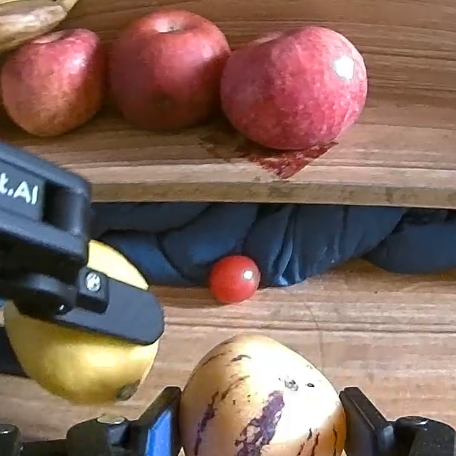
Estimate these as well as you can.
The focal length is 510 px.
Could you tell me whether the red cherry tomato seen at (x=235, y=277) would fit into a gap 4 cm wide? Answer: Yes.
Ranking the lemon seen at (x=78, y=365) and the red cherry tomato seen at (x=235, y=277) by distance from the camera, which comes out farther? Answer: The red cherry tomato is the more distant one.
